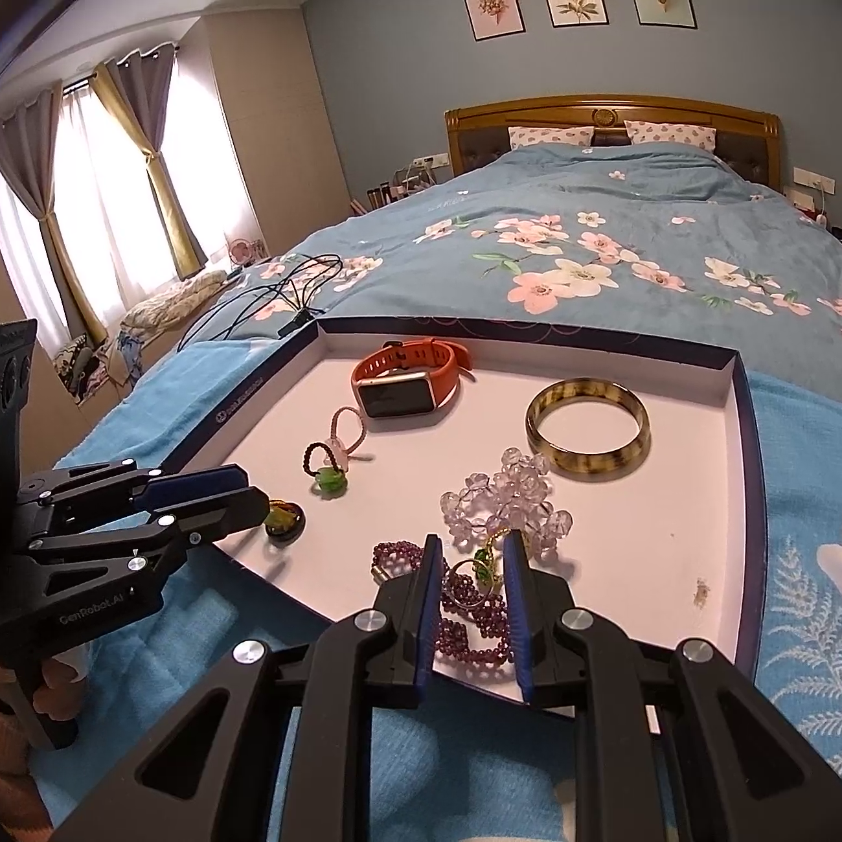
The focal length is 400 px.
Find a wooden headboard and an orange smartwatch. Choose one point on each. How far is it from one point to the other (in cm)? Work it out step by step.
Wooden headboard: pixel (477, 133), depth ≈ 169.4 cm
Orange smartwatch: pixel (383, 393), depth ≈ 21.6 cm
Gap in the image plane ≈ 171.9 cm
Depth gap = 169.4 - 21.6 = 147.8 cm
Straight-line distance = √(gap in the image plane² + depth gap²) = √(171.9² + 147.8²) = 226.7 cm
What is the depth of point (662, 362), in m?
0.197
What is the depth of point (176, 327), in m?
1.615
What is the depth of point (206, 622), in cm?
14.9
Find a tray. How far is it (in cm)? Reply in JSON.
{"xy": [664, 550], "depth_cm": 14.1}
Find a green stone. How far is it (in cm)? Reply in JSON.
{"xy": [333, 480], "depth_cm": 19.1}
